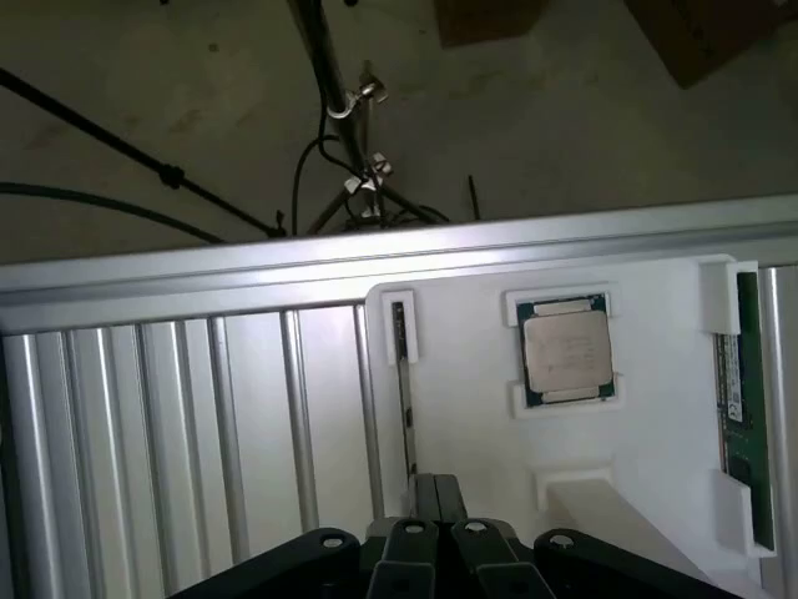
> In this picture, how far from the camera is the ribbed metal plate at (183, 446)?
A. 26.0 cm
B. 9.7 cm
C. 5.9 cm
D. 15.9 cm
A. 26.0 cm
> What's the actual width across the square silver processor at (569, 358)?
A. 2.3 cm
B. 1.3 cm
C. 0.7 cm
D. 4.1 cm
D. 4.1 cm
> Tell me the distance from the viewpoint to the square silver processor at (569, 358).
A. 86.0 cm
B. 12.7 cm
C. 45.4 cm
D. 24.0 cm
D. 24.0 cm
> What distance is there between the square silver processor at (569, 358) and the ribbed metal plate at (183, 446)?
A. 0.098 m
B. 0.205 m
B. 0.205 m
